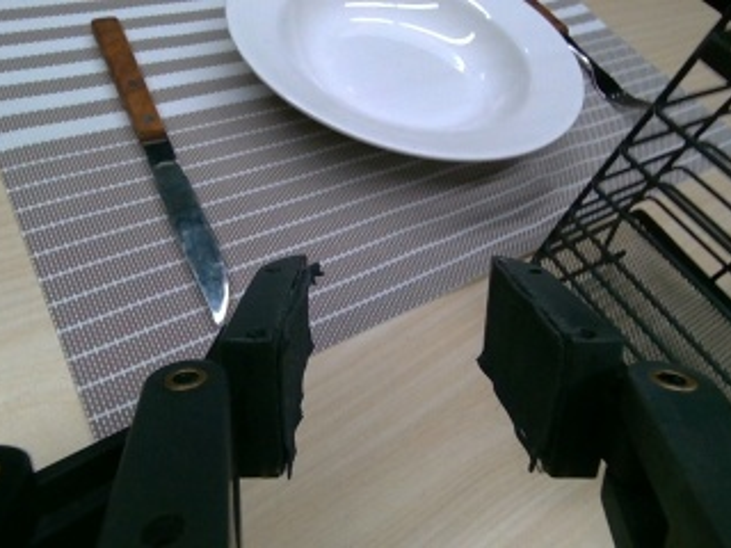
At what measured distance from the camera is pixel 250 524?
164 mm

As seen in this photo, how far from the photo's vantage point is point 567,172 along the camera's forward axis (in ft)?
0.977

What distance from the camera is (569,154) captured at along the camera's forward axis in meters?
0.308

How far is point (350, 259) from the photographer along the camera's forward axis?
0.231 meters

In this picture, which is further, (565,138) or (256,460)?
(565,138)

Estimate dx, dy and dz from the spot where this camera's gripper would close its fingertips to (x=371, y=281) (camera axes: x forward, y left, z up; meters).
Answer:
(0.112, 0.005, 0.004)

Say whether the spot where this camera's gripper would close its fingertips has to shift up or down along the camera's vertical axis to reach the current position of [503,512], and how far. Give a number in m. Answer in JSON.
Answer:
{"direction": "down", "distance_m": 0.081}

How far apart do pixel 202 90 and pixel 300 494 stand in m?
0.216

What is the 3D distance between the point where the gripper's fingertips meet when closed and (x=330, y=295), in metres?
0.107

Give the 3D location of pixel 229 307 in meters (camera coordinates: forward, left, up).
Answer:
(0.204, 0.056, -0.014)

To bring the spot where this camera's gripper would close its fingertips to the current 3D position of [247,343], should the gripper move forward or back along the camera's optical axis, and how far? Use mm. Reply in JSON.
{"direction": "back", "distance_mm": 41}

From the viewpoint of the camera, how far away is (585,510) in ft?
0.622

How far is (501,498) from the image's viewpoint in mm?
185

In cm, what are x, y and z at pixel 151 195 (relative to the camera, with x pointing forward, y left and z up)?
(22.7, 9.9, 3.6)

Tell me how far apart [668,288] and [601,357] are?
0.761 feet

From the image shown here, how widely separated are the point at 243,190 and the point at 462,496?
0.543 ft

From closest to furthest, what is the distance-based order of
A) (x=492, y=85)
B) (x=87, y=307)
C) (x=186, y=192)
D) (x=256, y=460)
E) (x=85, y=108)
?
(x=256, y=460)
(x=87, y=307)
(x=186, y=192)
(x=85, y=108)
(x=492, y=85)

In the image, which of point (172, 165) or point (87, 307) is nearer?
point (87, 307)

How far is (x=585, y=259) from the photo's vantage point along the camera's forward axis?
241 millimetres

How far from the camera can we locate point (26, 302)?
0.188m

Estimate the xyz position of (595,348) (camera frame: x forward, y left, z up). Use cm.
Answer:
(7.2, -3.3, -1.1)

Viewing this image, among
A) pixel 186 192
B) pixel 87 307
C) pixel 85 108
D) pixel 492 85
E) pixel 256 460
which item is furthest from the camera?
pixel 492 85

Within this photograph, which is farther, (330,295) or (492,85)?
(492,85)

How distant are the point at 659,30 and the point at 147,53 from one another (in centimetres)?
42.2

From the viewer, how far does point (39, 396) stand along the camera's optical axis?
0.561 ft

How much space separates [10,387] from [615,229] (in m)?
0.279

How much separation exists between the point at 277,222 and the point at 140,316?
0.074 meters
